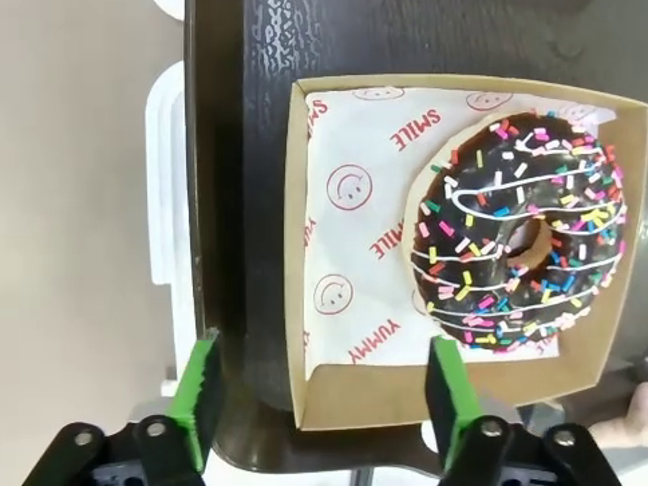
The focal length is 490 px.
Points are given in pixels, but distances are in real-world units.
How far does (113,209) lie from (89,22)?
159 mm

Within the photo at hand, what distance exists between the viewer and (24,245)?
0.377 meters

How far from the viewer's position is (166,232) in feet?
1.221

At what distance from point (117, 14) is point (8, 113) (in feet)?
0.415

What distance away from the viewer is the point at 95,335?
415 millimetres

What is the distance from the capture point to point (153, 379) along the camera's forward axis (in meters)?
0.439

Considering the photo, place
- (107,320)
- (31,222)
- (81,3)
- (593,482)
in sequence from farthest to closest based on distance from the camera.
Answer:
(107,320) > (31,222) > (81,3) > (593,482)

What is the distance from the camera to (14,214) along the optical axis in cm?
36.7

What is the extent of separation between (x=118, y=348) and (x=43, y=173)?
6.96 inches

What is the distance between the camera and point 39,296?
39.4 cm

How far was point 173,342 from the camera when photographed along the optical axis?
429mm

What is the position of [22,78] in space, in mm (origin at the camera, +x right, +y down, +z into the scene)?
(-250, -136, 332)

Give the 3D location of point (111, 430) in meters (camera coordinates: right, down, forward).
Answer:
(-0.221, 0.200, 0.452)

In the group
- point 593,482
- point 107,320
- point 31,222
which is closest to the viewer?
point 593,482

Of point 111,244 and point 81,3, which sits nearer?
point 81,3

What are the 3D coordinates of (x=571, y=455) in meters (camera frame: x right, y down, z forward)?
(0.053, 0.046, 0.087)

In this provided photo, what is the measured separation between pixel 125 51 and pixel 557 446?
381 mm

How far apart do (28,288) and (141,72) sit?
224 millimetres

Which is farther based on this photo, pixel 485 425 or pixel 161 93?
pixel 161 93

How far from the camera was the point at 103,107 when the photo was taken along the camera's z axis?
0.354m

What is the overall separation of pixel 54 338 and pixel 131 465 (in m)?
0.392

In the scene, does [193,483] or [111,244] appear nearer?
[193,483]

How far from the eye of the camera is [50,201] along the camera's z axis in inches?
14.54
